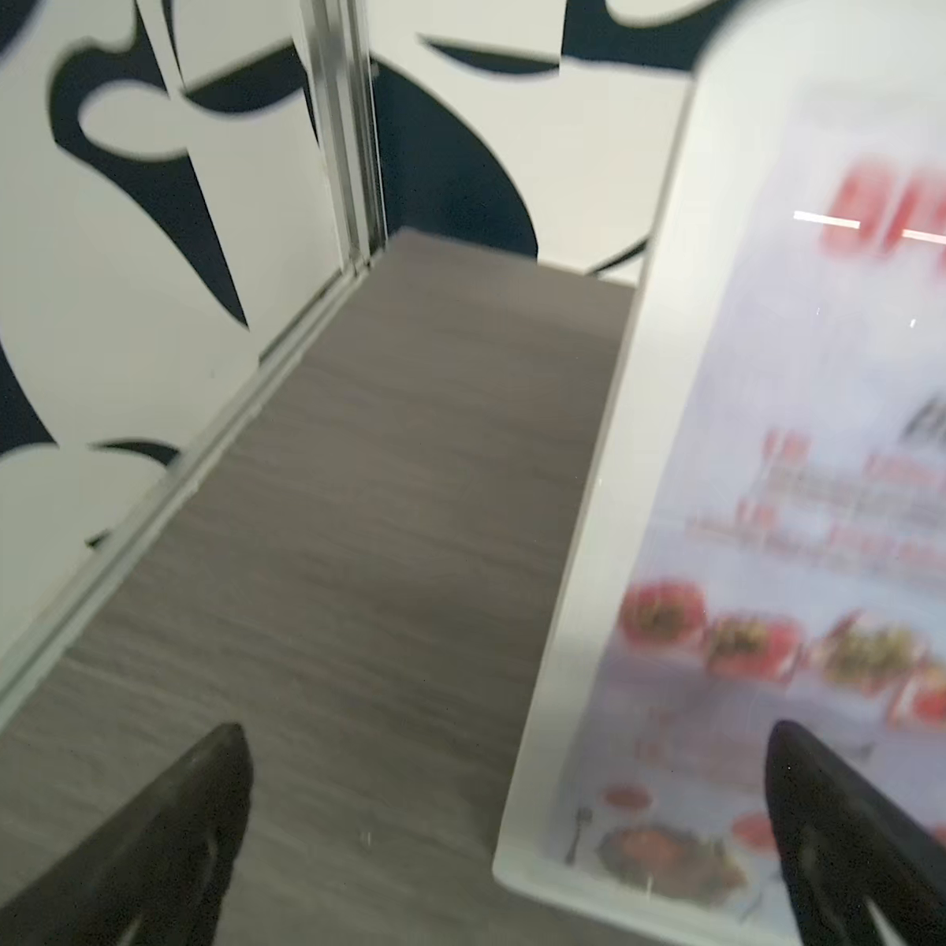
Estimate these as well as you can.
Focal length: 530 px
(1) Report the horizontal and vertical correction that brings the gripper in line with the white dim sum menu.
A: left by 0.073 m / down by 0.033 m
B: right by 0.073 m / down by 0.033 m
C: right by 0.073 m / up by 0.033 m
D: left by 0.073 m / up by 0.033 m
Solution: C
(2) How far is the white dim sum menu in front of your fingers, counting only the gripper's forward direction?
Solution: 0.008 m
